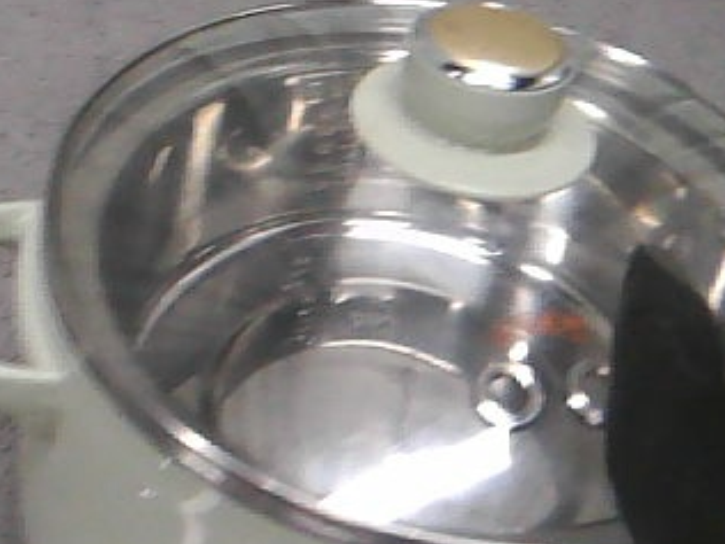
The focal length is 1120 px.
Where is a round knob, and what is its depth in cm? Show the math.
Location: (485, 76)
Endpoints: (409, 57), (558, 94)
Span in pixels = √((558 − 409)² + (94 − 57)²) = 154 px
Real span ≈ 4.0 cm
Depth = focal length × real span / span in pixels = 1120 × 4.0 / 154 = 29.1 cm
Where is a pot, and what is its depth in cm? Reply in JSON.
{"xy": [329, 239], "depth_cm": 43.9}
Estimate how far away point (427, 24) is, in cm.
30.8
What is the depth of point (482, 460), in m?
0.386
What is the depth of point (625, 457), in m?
0.108
